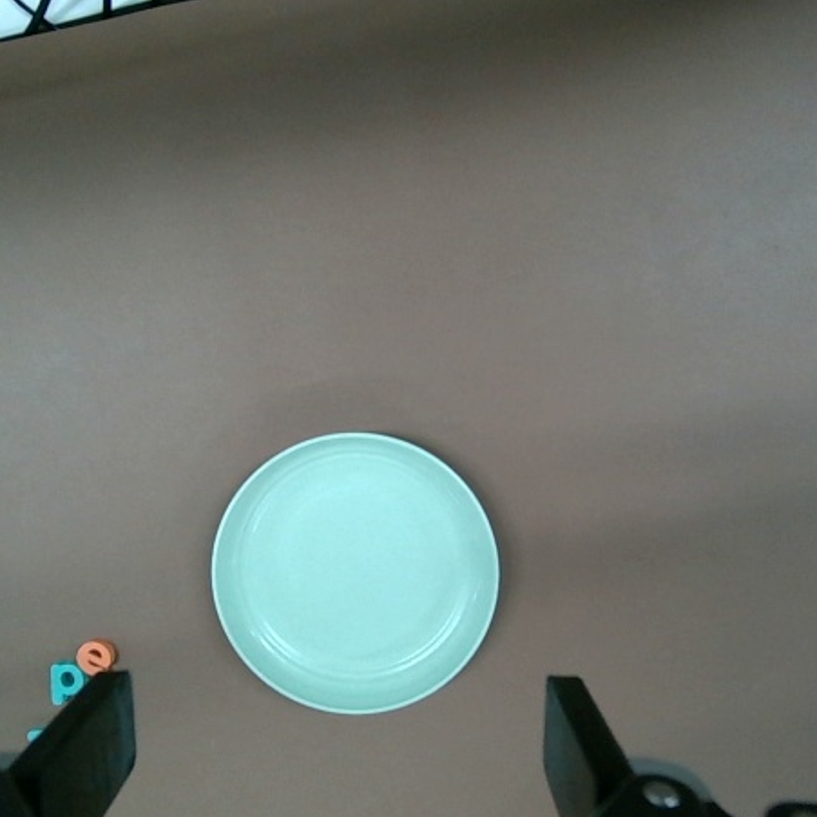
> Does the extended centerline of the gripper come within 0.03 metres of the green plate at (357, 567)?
no
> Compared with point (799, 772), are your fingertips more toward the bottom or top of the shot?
top
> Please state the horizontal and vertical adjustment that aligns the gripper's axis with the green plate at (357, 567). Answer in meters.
left by 0.011 metres, then down by 0.074 metres
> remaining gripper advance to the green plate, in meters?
0.334 metres
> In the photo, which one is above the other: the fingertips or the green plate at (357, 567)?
the green plate at (357, 567)
